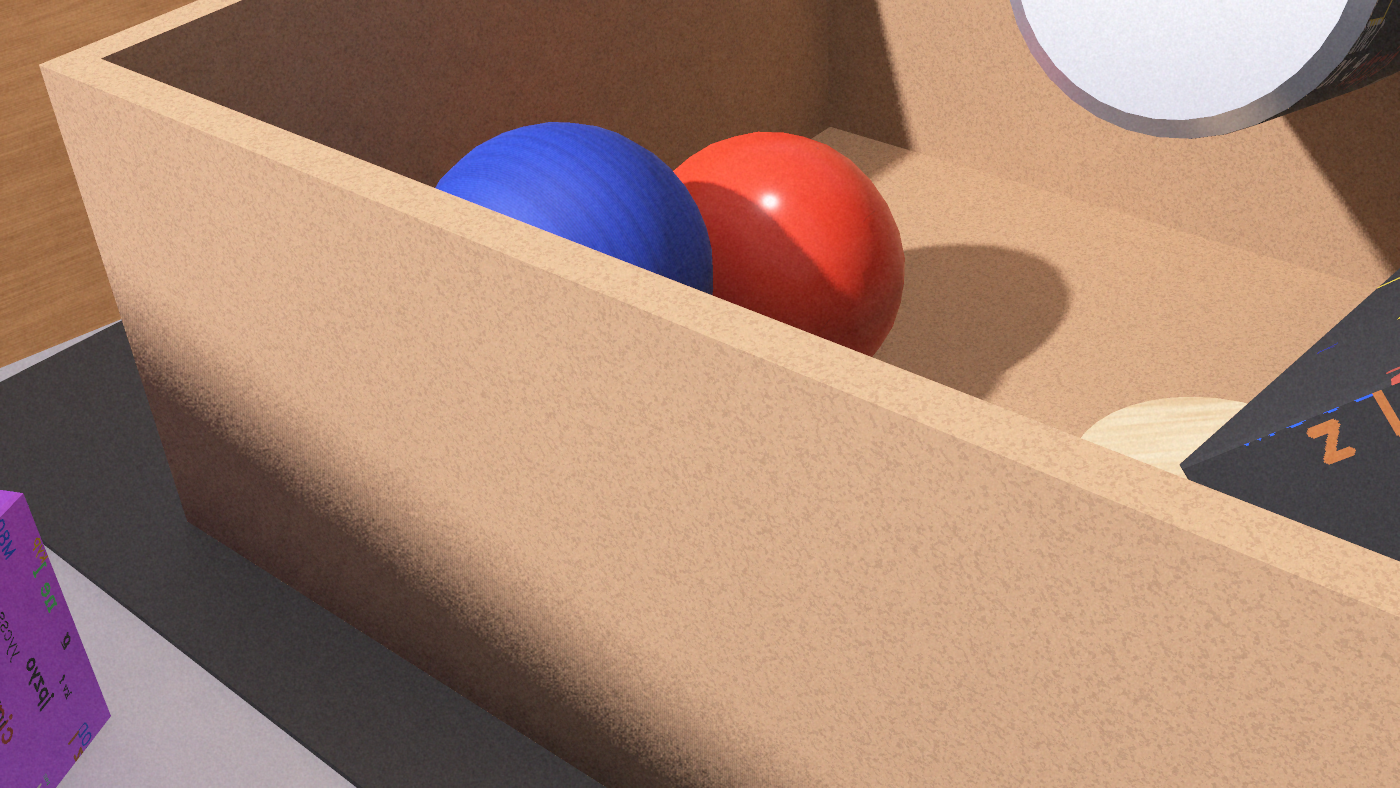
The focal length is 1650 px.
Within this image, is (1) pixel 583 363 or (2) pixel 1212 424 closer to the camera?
(1) pixel 583 363

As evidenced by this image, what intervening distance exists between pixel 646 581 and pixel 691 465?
0.03 m

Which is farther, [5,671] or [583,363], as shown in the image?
[5,671]

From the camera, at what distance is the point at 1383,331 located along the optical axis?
287 mm

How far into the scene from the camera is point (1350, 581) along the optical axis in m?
0.18

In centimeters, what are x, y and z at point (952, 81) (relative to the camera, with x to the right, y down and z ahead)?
(7.7, -9.5, 50.3)

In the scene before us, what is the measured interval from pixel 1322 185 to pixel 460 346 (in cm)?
26.5

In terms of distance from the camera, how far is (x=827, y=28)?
1.725ft

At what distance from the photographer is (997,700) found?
231mm

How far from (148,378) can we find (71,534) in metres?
0.05

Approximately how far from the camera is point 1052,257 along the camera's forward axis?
468mm

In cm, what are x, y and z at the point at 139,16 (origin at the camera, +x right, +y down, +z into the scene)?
(-25.0, -16.8, 73.4)

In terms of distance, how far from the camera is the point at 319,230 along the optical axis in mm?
292

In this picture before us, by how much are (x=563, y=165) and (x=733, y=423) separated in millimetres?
113

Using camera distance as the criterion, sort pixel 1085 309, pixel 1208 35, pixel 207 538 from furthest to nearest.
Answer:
pixel 1085 309, pixel 207 538, pixel 1208 35

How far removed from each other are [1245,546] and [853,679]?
0.08 m

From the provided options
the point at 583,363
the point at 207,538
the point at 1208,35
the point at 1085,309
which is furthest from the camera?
the point at 1085,309

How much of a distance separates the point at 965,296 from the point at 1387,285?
0.451 feet

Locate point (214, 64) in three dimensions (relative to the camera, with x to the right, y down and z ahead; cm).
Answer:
(-10.5, -7.1, 35.5)

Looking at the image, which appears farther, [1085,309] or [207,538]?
[1085,309]

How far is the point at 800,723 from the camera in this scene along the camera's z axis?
267 mm

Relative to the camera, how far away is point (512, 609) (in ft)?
1.03

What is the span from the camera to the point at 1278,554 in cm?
18.9
